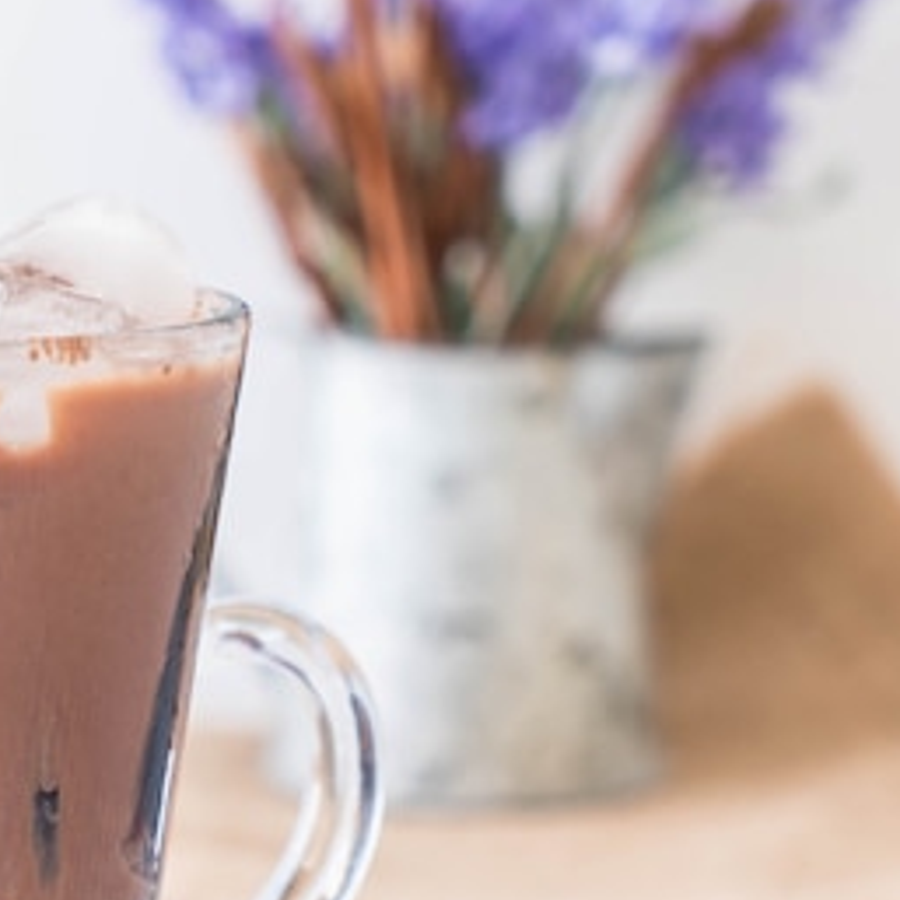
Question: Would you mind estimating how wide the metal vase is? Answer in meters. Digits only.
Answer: 0.085

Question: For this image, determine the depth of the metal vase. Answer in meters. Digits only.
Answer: 0.875

